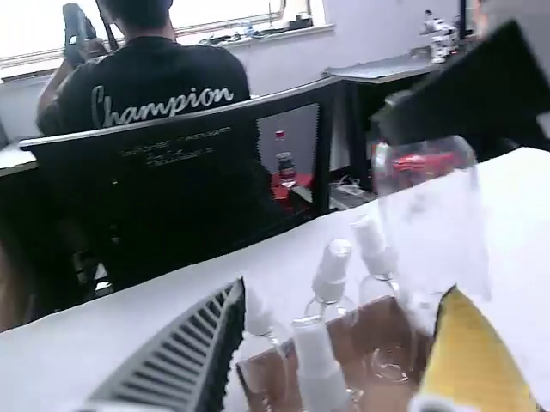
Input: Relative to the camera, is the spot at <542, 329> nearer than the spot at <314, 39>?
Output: yes
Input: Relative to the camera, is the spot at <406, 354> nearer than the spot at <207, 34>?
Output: yes
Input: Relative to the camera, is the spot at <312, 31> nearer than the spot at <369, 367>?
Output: no
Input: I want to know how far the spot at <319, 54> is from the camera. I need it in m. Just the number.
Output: 2.16
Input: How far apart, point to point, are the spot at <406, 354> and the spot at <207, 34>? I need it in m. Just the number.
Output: 2.08
